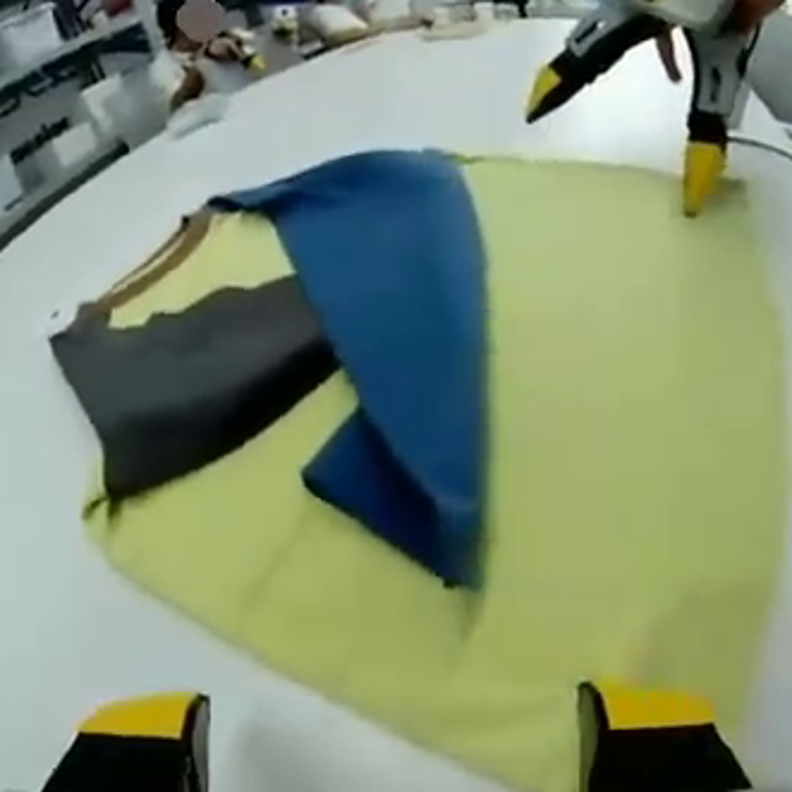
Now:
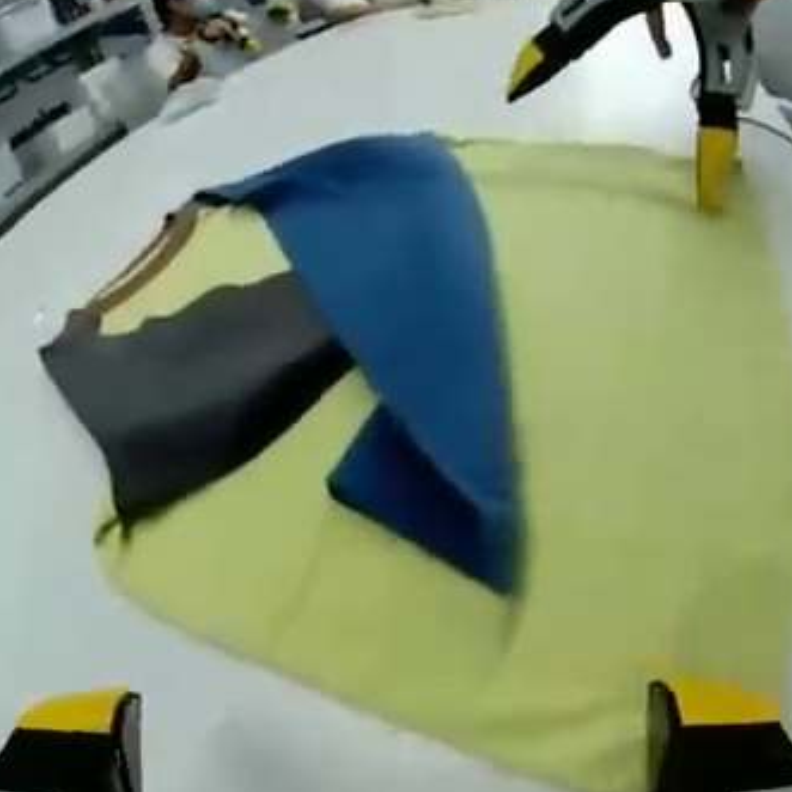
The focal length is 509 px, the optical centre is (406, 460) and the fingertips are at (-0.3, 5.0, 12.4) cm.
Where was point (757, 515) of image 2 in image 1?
[733, 521]
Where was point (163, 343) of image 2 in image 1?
[169, 336]
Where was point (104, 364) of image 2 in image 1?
[112, 354]
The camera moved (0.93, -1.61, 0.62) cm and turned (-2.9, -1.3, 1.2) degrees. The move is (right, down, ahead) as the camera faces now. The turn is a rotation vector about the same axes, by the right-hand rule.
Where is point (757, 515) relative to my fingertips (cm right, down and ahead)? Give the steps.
Same point in image 1: (733, 521)
Lens distortion: too large to triangulate
Depth by eye ≈ 13.4 cm
Right of the camera ≈ 11.2 cm
Down from the camera ≈ 1.8 cm
From the fingertips = (right, down, depth) - fingertips = (11.2, 1.8, 13.4) - (-0.3, 5.0, 12.4) = (11.5, -3.2, 1.0) cm
If I closed now, would that point be between the fingertips? no
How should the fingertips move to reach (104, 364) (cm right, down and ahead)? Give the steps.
Same point in image 1: (112, 354)
Lens distortion: large, but it mostly cancels out here
Without the rotation = (112, 354) rotated by (2.9, 1.3, -1.2) degrees = (122, 334)
Parallax in y = 334 - 364 = -30 px
Pixels from centre = 334 - 460 = -126 px
Depth = (focal length × move down - pixels from centre × move ahead) / parallax = (509 × (-1.61) - (-126) × 0.62) / (-30) = (-819.49 - (-78.12)) / (-30) = -741.37 / (-30) = 24.7 cm
Right of the camera ≈ -17.1 cm
Down from the camera ≈ -5.4 cm
From the fingertips = (right, down, depth) - fingertips = (-17.1, -5.4, 24.7) - (-0.3, 5.0, 12.4) = (-16.8, -10.4, 12.3) cm
If I closed now, would that point be between the fingertips? no
